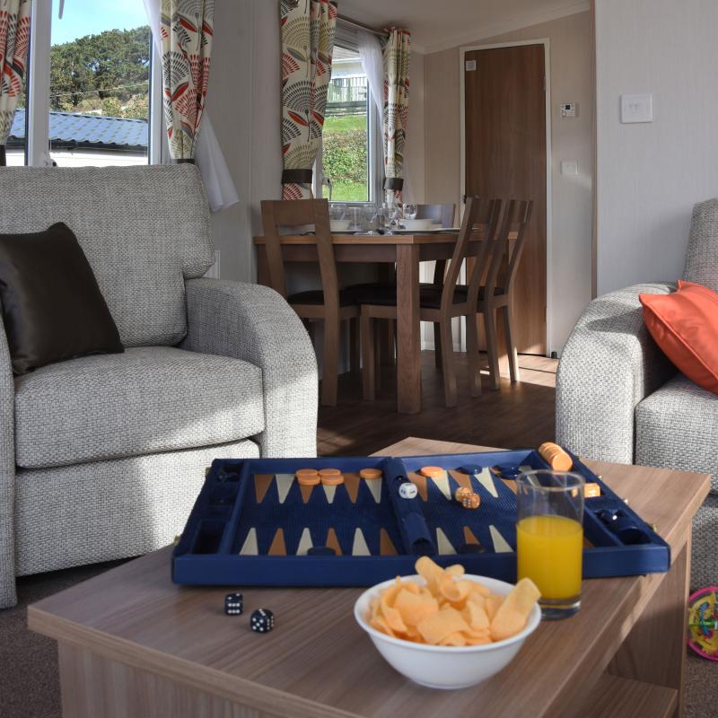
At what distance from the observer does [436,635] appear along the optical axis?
81cm

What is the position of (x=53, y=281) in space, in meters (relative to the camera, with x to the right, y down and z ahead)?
(-0.78, -0.20, 2.33)

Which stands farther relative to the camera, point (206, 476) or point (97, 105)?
point (97, 105)

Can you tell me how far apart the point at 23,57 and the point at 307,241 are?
58.5 inches

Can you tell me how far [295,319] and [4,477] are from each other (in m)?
0.89

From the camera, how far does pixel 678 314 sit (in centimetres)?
207

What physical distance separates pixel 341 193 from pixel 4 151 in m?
2.73

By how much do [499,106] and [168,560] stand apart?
17.5 ft

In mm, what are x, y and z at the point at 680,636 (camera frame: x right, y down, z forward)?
(521, 450, 1475)

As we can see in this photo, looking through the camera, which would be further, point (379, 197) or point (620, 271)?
point (379, 197)

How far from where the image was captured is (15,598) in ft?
6.50

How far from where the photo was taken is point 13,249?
231 centimetres

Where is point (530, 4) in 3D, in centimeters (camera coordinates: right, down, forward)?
(107, -220, 567)

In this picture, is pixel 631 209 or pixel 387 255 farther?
pixel 387 255

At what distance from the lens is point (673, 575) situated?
4.81 ft

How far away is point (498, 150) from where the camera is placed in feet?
19.7

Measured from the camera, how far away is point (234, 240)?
446 centimetres

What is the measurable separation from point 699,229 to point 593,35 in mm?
846

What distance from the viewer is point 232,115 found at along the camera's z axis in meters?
4.41

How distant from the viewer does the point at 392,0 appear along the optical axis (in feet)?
17.5

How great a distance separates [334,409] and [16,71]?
195 cm

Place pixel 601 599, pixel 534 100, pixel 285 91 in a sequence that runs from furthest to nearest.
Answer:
pixel 534 100 → pixel 285 91 → pixel 601 599

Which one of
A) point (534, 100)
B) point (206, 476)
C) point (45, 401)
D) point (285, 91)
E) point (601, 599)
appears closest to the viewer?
point (601, 599)
